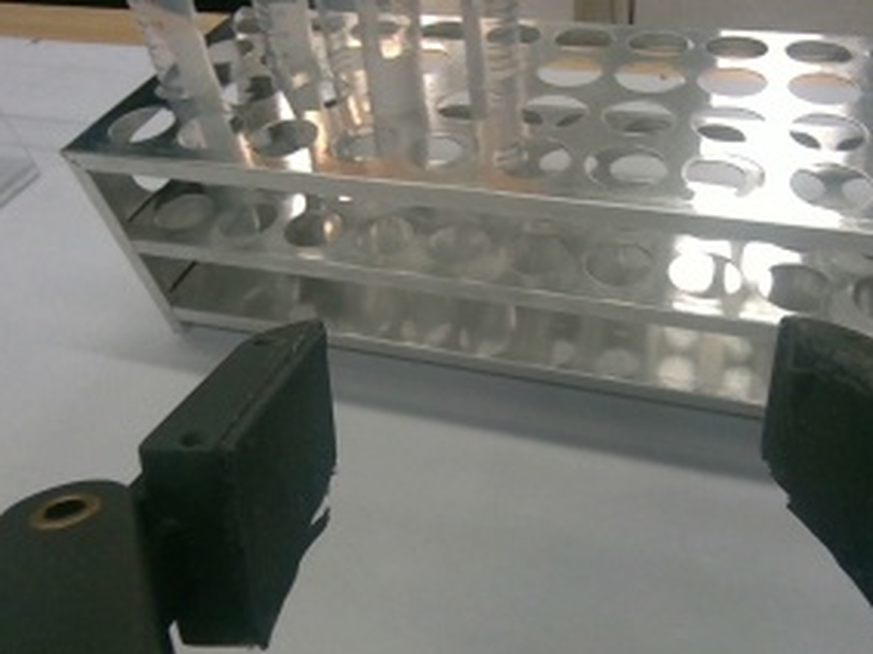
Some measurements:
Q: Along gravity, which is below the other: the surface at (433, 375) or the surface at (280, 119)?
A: It's the surface at (433, 375).
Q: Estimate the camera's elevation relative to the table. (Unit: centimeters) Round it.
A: It's 17 cm up.
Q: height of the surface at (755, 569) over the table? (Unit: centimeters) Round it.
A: It's 0 cm up.
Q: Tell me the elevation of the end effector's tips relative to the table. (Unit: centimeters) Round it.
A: The tips are 8 cm up.
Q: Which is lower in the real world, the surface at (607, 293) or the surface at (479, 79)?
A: It's the surface at (607, 293).
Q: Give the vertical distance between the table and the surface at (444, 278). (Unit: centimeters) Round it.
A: It's 4 cm up.
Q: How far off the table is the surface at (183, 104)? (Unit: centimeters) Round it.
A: Its height is 7 cm.
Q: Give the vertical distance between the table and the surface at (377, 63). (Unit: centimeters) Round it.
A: It's 8 cm up.
